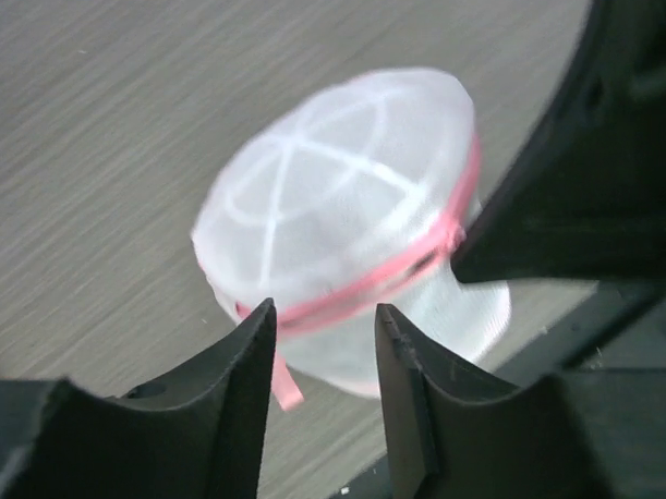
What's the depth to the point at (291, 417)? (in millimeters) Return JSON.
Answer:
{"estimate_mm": 344}
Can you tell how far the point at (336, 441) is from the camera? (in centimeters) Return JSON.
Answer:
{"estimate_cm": 34.1}
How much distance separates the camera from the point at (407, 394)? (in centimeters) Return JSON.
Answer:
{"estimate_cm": 8.2}
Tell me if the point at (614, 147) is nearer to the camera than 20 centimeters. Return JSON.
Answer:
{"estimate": true}
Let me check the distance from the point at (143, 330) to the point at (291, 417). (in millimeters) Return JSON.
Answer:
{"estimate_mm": 143}
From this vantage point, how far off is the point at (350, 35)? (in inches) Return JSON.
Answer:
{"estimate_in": 14.7}
